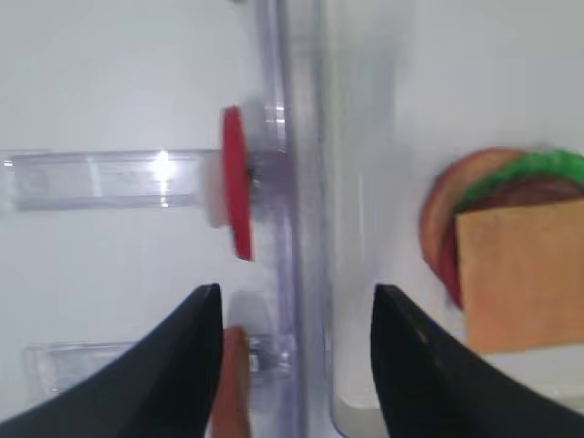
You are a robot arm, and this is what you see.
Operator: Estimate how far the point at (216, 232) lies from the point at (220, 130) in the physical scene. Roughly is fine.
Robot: About 7 cm apart.
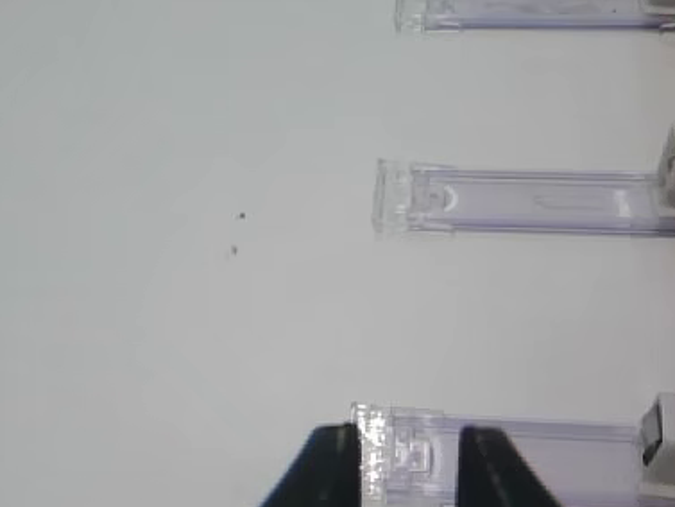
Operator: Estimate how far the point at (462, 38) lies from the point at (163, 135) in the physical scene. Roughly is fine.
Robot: About 17 cm apart.
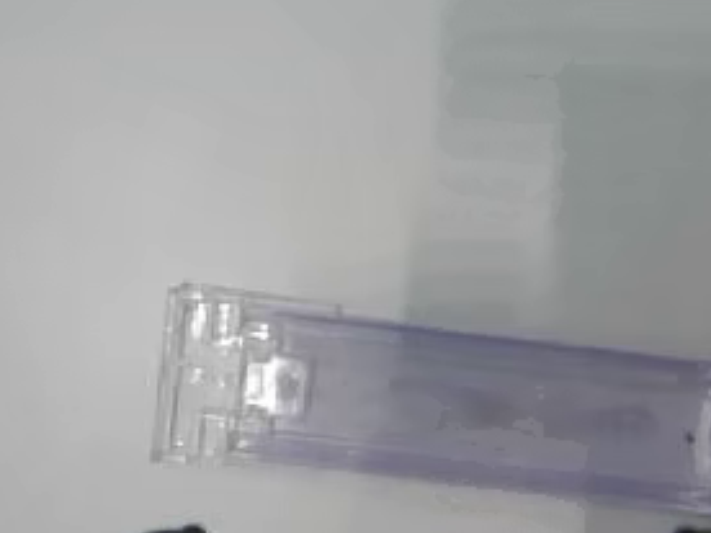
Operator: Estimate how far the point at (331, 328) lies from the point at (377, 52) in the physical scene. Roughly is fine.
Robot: About 6 cm apart.
